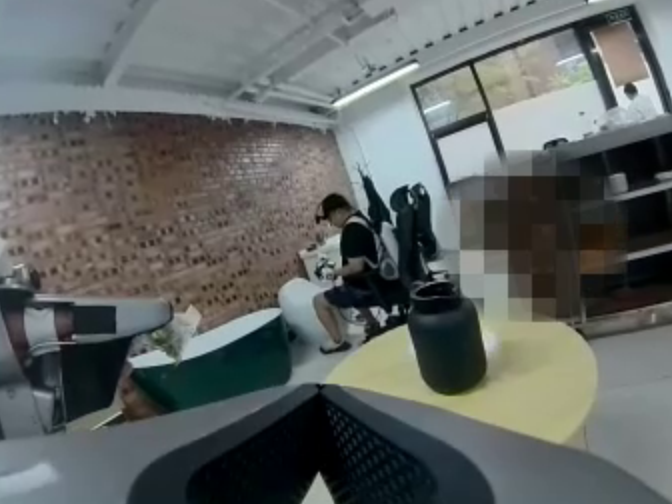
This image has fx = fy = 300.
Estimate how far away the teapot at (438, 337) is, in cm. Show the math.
Real size ≈ 12.9 cm
Endpoints: (412, 345), (480, 326)
Apparent size = sqrt((480 - 412)^2 + (345 - 326)^2) = 71 px
Depth = focal length * real size / apparent size = 300 * 12.9 / 71 = 54.5 cm
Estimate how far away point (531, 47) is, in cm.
327.6
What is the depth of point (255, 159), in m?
3.291
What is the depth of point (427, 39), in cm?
346.8
